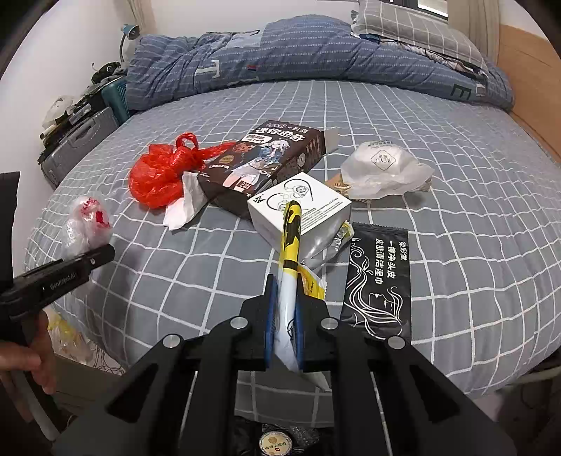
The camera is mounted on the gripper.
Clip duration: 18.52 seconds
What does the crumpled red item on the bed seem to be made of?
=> Thin plastic
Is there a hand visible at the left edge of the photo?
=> Yes, part of a hand can be seen at the left edge.
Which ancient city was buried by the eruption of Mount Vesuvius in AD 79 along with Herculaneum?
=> Pompeii
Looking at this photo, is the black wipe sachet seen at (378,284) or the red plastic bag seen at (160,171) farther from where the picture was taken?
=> The red plastic bag is the more distant one.
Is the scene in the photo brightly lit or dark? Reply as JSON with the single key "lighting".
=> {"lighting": "bright"}
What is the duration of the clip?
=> The clip lasts 18.52 seconds.
